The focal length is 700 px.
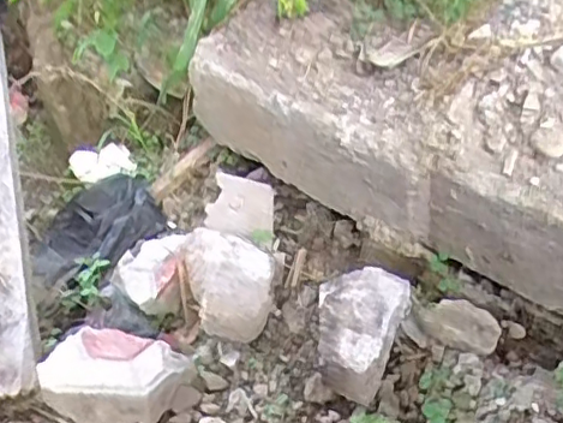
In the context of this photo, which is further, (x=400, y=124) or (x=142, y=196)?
(x=142, y=196)

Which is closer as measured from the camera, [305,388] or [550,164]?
[550,164]

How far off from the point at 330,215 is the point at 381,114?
188 mm

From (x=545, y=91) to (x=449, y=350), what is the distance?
12.45 inches

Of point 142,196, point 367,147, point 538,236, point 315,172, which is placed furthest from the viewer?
point 142,196

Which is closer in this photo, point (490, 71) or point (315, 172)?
point (490, 71)

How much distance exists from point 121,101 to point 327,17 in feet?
1.566

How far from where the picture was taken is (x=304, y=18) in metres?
0.868

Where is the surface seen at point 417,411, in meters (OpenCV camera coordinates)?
(0.150, 0.221, 0.763)

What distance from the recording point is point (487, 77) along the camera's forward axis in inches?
30.42

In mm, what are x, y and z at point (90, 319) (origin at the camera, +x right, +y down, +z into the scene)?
(-257, 145, 950)

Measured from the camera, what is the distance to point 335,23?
2.833 feet

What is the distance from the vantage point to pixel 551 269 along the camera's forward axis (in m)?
0.738

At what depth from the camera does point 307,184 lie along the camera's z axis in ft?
3.050

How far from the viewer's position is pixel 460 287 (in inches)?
33.55

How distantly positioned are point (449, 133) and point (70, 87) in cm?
71.7

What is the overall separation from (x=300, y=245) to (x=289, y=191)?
0.288 ft

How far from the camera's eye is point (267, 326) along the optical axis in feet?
2.979

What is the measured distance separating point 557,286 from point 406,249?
0.189 meters

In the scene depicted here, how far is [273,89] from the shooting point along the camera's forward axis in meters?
0.874

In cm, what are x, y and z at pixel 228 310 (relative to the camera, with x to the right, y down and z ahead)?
(-6.5, 12.2, 86.3)

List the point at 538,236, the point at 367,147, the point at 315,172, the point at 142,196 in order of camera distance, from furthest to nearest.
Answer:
the point at 142,196 → the point at 315,172 → the point at 367,147 → the point at 538,236

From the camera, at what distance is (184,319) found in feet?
3.106
